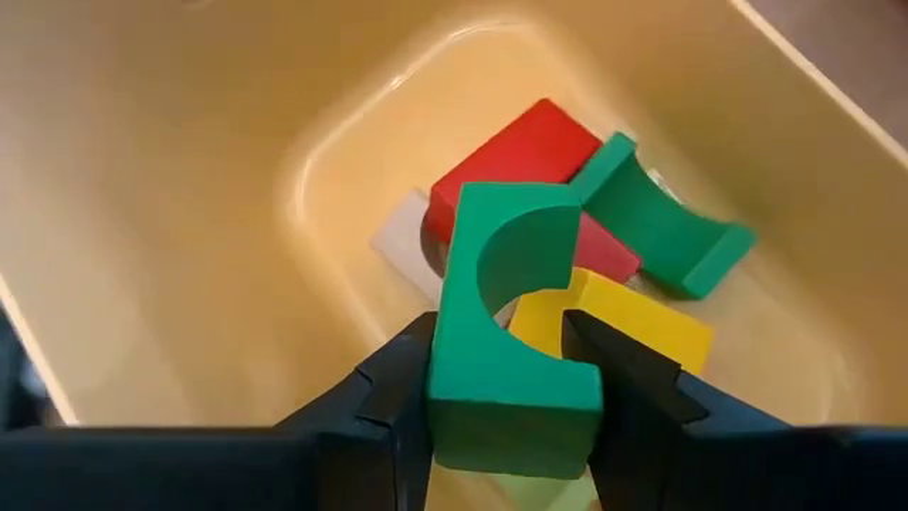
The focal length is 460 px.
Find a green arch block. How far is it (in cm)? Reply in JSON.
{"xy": [515, 398], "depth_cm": 7.5}
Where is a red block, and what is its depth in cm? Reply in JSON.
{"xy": [541, 149], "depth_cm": 16.2}
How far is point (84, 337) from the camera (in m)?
0.11
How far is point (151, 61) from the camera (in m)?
0.14
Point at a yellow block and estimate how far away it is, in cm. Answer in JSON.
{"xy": [650, 321], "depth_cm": 14.5}
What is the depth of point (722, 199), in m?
0.18
